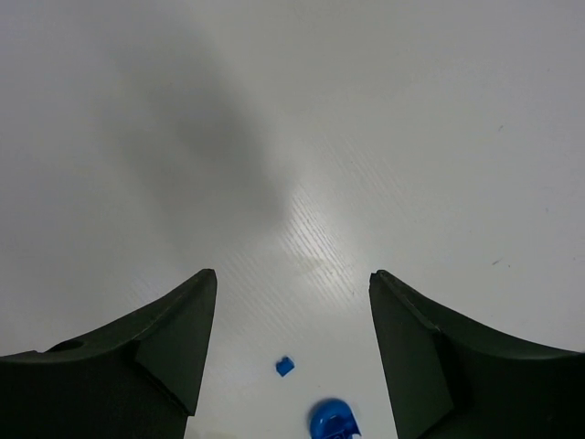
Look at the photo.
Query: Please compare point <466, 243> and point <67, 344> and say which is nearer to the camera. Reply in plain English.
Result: Looks like point <67, 344>.
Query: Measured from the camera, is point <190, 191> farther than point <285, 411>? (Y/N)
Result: N
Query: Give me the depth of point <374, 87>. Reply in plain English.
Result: I'd estimate 31.8 cm.
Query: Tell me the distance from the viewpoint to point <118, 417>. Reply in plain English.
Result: The camera is 6.7 cm from point <118, 417>.
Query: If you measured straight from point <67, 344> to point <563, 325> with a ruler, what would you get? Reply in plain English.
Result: roughly 47.6 cm
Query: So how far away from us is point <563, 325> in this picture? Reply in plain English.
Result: Roughly 39.4 cm.
